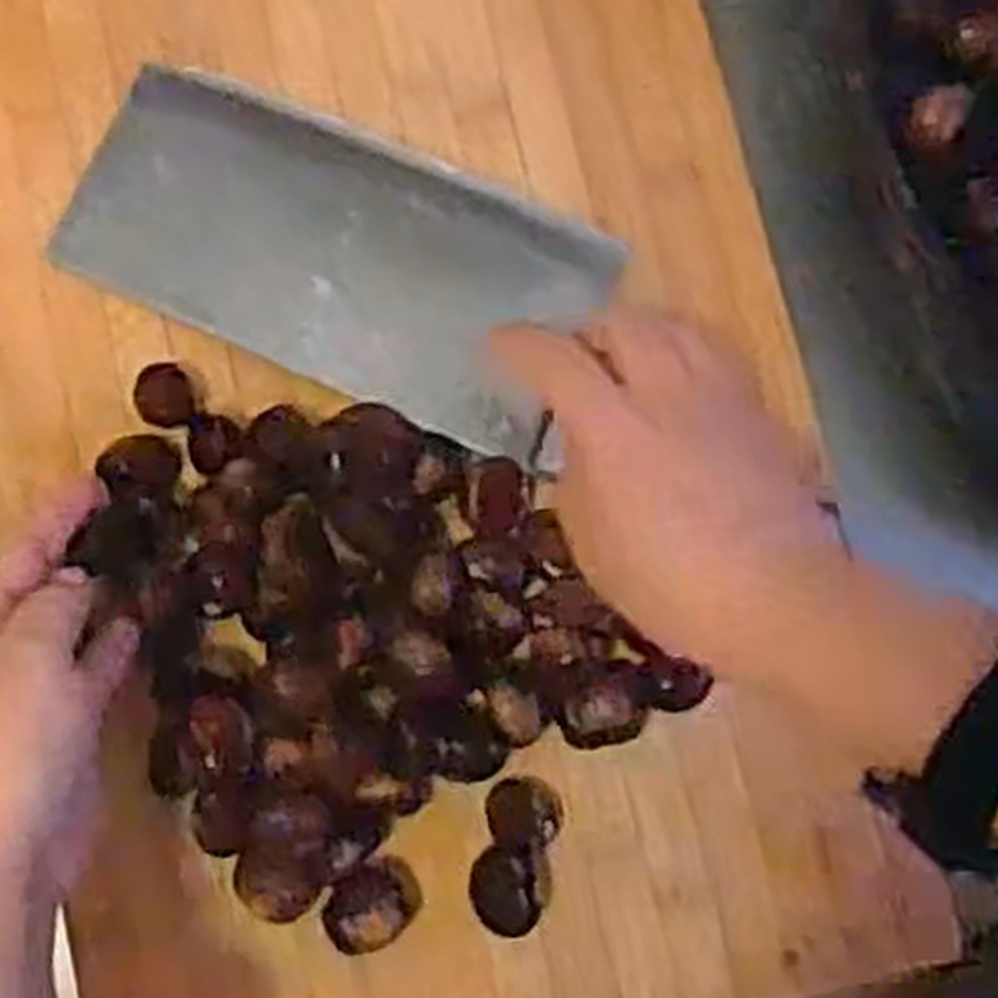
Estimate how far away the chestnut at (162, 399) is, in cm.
55.9
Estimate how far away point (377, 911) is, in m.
0.520
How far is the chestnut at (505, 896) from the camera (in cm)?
53.2
